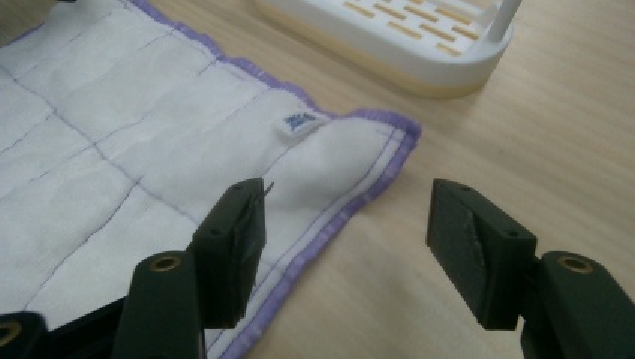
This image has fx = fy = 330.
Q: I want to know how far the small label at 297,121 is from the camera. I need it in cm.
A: ~16 cm.
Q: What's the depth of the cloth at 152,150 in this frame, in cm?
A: ~17 cm.
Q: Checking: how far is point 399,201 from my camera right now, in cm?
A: ~15 cm.
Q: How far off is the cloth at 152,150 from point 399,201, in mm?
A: ~130 mm.
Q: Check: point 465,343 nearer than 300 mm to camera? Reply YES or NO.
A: YES.
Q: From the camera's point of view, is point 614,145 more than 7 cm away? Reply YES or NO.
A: YES.
